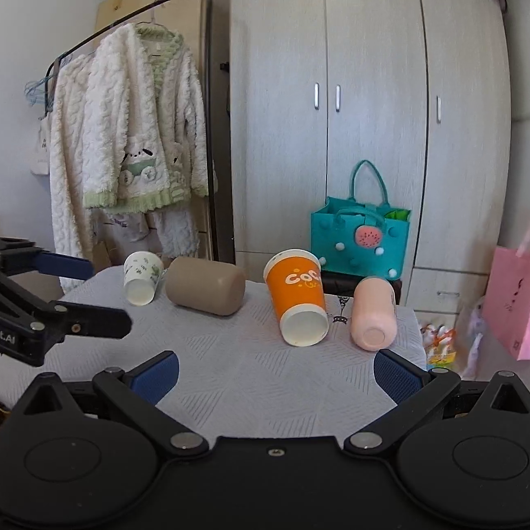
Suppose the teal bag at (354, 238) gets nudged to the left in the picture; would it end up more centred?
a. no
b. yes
b.
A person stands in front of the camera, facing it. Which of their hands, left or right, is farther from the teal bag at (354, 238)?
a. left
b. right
b.
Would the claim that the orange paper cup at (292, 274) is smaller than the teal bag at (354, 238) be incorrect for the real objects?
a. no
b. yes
a.
